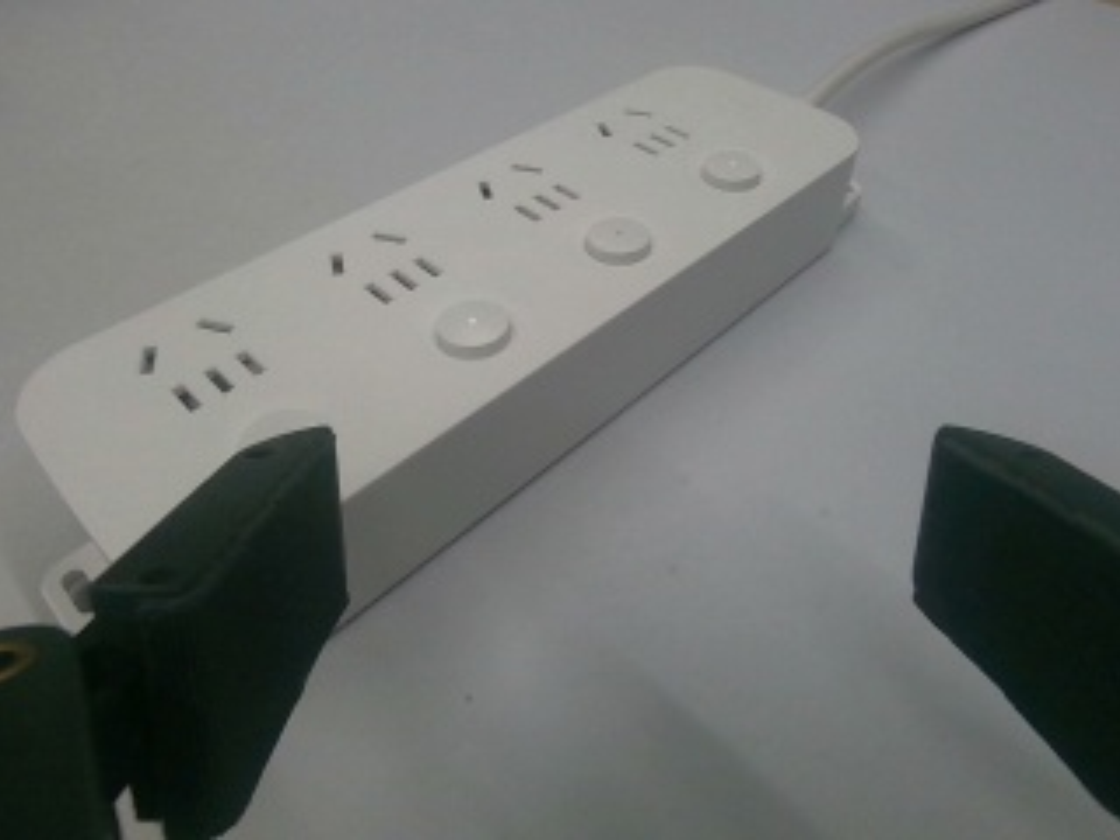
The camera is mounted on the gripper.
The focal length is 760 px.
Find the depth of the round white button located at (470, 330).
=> 14.5 cm
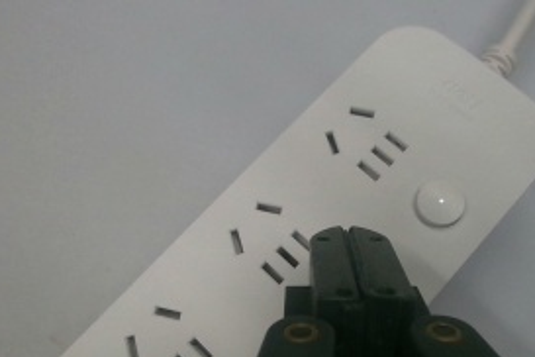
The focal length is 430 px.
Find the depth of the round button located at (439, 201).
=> 12.5 cm
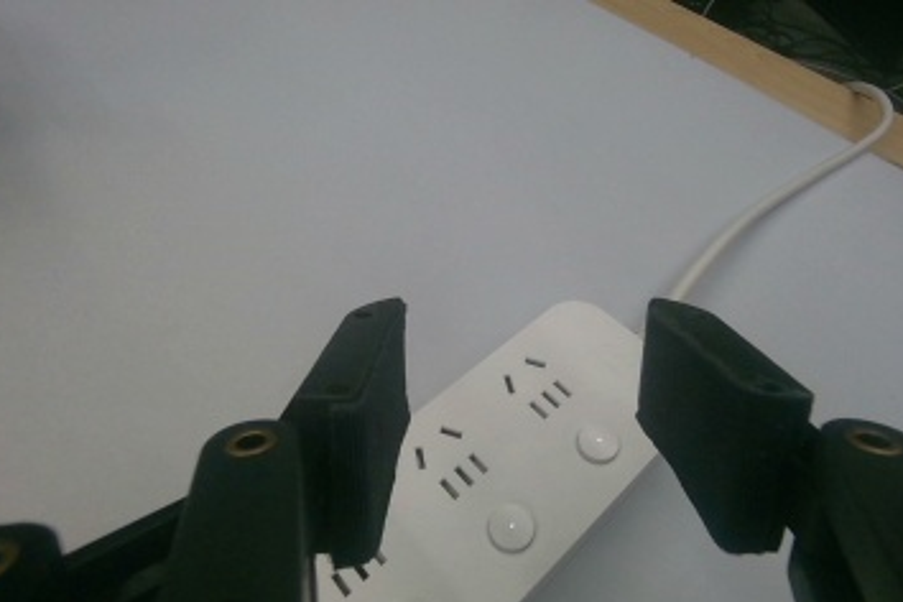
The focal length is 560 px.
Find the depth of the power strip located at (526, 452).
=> 18.7 cm
